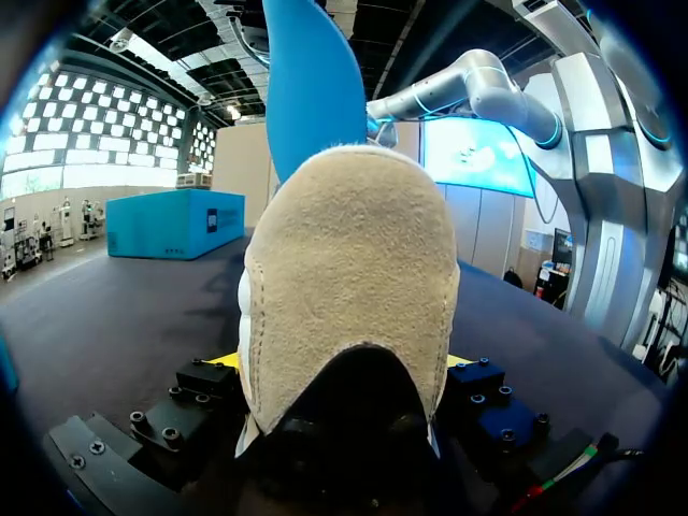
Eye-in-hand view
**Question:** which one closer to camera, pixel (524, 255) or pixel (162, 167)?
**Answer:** pixel (524, 255)

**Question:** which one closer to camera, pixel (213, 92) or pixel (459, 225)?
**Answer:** pixel (459, 225)

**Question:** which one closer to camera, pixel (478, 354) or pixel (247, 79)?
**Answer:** pixel (478, 354)

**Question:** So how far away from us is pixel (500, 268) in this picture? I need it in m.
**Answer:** 2.3

